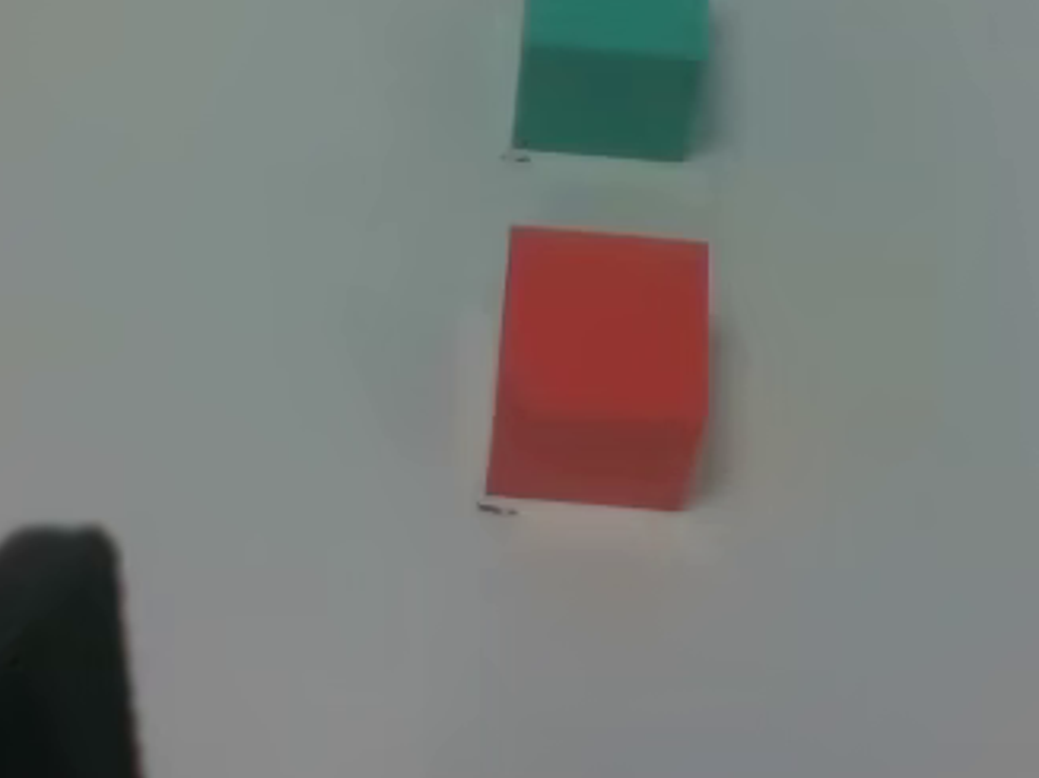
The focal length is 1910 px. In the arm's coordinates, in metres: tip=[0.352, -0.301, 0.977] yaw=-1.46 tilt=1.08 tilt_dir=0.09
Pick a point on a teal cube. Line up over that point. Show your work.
Teal cube: at (611, 65)
Going straight down, the gripper lands: below the picture
Gap right in the picture ≈ 0.023 m
Gap up in the picture ≈ 0.220 m
Picture right, in the arm's axes = (cos(yaw), sin(yaw)) = (cos(-1.46), sin(-1.46)) = (0.111, -0.994)
Picture up, in the arm's axes = (-sin(yaw), cos(yaw)) = (0.994, 0.111)
Move = gap right × picture right + gap up × picture up = 0.023 × (0.111, -0.994) + 0.220 × (0.994, 0.111) = (0.221, 0.002) m
Target = tip + move = (0.352, -0.301) + (0.221, 0.002) = (0.573, -0.299) m
Length of the move = √(0.221² + 0.002²) = 0.221 m
Lined up before moving (within 0.02 m)? 0.221 ≥ 0.02, so no
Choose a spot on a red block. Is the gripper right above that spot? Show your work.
Red block: at (605, 309)
Going straight down, the gripper lands: below the picture
Gap right in the picture ≈ 0.019 m
Gap up in the picture ≈ 0.155 m
Picture right, in the arm's axes = (cos(yaw), sin(yaw)) = (cos(-1.46), sin(-1.46)) = (0.111, -0.994)
Picture up, in the arm's axes = (-sin(yaw), cos(yaw)) = (0.994, 0.111)
Move = gap right × picture right + gap up × picture up = 0.019 × (0.111, -0.994) + 0.155 × (0.994, 0.111) = (0.156, -0.002) m
Target = tip + move = (0.352, -0.301) + (0.156, -0.002) = (0.508, -0.303) m
Length of the move = √(0.156² + (-0.002)²) = 0.156 m
Lined up (within 0.02 m)? 0.156 ≥ 0.02, so no
